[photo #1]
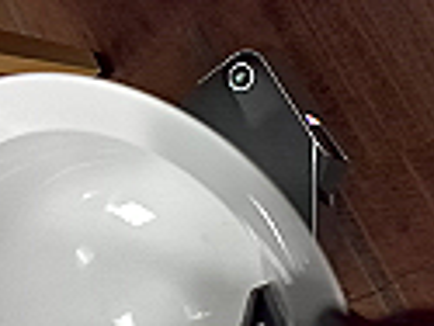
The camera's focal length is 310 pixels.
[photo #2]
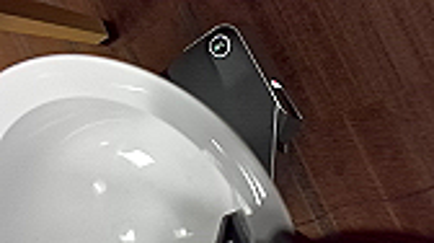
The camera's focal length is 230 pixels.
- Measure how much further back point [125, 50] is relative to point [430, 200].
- By about 13.4 in.
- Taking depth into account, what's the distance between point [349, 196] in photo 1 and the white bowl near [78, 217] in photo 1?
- My estimate is 30.5 in.
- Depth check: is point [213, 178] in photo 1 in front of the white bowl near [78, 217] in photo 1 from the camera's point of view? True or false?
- true
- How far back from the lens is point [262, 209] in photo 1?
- 5.2 in, roughly.
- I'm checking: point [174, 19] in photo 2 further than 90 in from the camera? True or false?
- false
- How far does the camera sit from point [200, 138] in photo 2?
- Point [200, 138] in photo 2 sits about 5.2 in away.
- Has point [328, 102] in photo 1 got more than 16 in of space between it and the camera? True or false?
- true
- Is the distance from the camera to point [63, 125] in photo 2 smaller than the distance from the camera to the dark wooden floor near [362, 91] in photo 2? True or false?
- true
